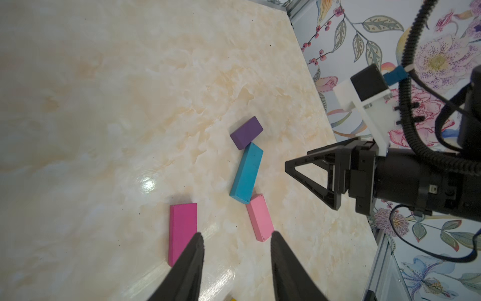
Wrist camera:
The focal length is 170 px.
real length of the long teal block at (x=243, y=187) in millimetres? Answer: Approximately 91 millimetres.
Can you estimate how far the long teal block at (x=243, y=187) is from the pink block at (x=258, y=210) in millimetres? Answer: Approximately 42 millimetres.
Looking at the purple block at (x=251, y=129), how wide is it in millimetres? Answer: Approximately 30 millimetres.
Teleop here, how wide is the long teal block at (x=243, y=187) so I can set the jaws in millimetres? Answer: Approximately 32 millimetres.
